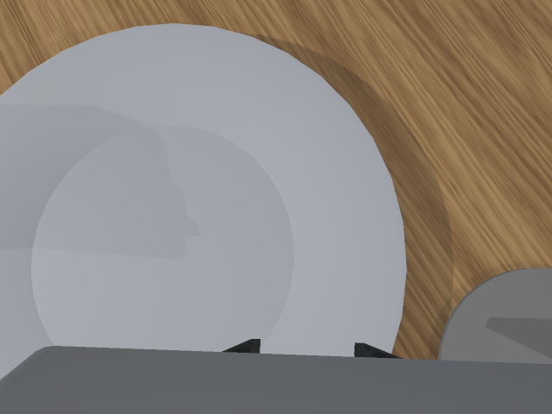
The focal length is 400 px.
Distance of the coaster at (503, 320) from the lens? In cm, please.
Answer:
18.9 cm.
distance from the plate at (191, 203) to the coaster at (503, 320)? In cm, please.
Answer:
16.2 cm.
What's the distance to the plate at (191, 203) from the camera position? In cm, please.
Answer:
21.3 cm.
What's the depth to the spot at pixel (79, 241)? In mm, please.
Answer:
215 mm.
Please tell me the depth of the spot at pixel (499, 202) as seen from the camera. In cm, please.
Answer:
20.1 cm.
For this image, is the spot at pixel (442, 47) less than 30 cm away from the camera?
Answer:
Yes.
